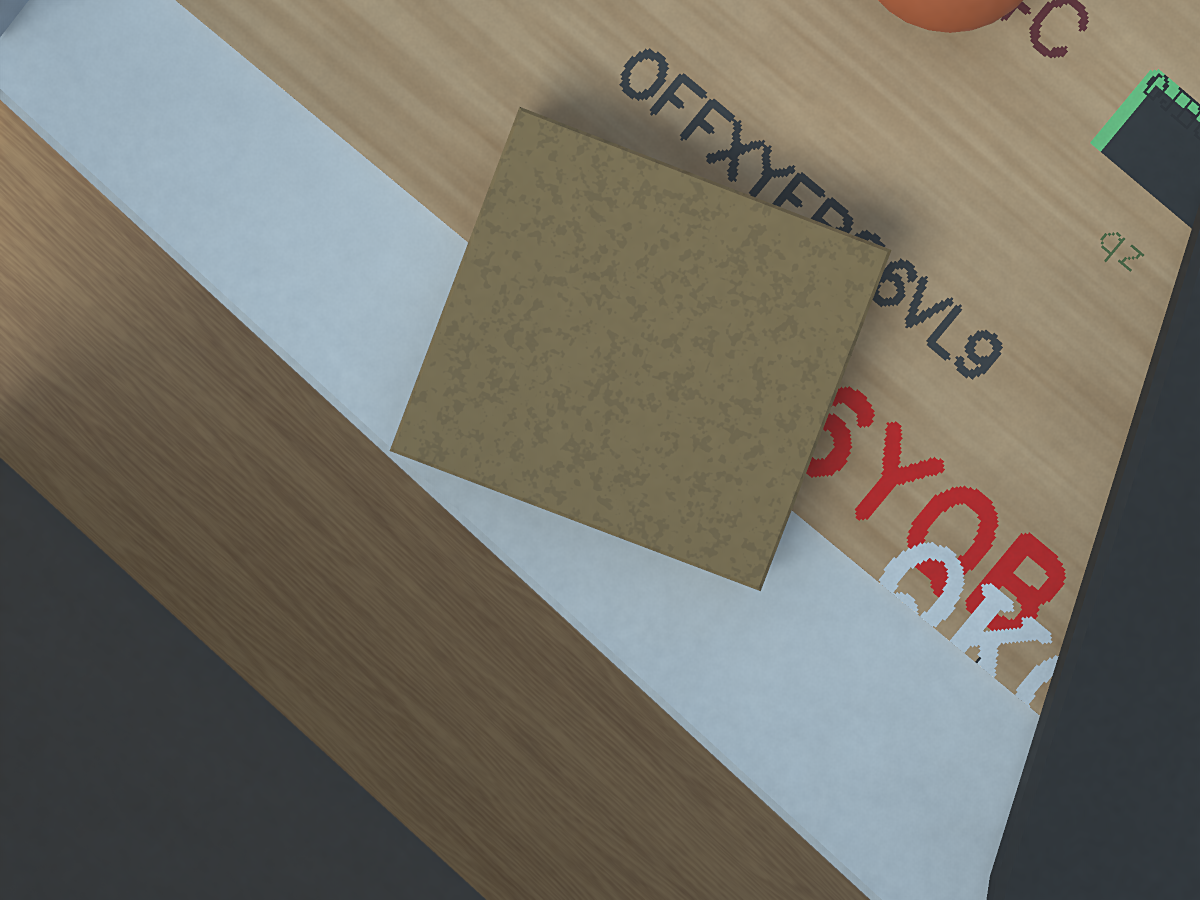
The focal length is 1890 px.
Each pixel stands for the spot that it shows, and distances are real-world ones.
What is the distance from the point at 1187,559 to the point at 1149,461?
0.078 feet

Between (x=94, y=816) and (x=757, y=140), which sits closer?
(x=757, y=140)

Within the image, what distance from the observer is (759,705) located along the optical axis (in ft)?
1.433

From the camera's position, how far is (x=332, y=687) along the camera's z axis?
4.187ft

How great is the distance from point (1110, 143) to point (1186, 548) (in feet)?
0.308

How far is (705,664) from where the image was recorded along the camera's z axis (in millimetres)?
436

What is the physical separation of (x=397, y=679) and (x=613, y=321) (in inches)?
35.42

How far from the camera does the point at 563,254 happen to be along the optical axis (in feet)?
1.333

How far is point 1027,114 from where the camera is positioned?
1.419 feet

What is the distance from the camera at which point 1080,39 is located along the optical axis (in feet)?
1.418

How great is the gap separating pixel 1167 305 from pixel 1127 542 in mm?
56

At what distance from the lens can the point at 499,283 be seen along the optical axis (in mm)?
406

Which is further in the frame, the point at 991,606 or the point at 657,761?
the point at 657,761

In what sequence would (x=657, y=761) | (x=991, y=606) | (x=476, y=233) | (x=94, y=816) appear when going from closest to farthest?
(x=476, y=233) → (x=991, y=606) → (x=94, y=816) → (x=657, y=761)

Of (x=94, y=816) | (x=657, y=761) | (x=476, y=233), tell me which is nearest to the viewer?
(x=476, y=233)

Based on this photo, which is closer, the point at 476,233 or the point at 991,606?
the point at 476,233

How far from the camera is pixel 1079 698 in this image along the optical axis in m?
0.427

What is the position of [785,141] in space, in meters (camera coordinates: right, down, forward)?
(0.042, -0.070, 0.432)

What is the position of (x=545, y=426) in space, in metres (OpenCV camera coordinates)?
(-0.012, -0.005, 0.407)

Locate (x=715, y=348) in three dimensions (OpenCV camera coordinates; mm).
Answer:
(25, -22, 408)

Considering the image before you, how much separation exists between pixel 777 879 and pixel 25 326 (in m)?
0.629

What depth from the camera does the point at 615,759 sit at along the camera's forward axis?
4.205ft

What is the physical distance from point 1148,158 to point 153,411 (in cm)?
93.7
